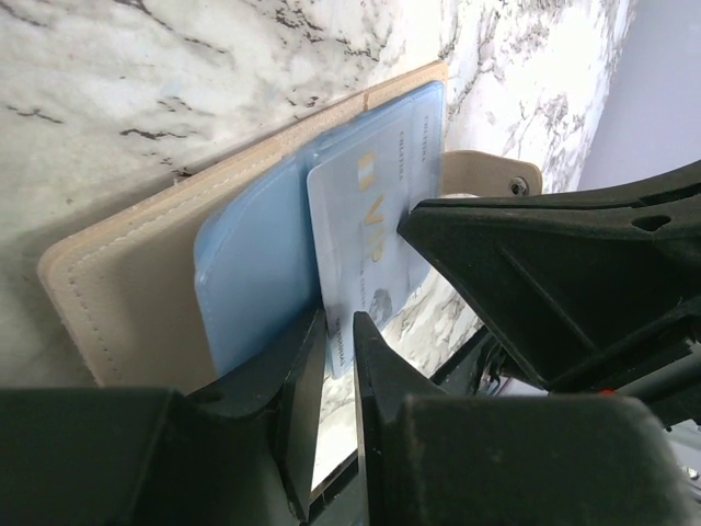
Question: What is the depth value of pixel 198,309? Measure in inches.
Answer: 4.0 in

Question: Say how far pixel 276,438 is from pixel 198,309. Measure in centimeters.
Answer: 4.9 cm

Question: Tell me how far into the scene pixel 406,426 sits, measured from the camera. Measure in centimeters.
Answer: 3.3 cm

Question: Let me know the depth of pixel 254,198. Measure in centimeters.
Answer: 10.4 cm

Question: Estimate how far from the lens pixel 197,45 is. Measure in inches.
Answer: 3.4 in

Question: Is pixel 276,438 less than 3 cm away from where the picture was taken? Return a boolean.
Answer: False

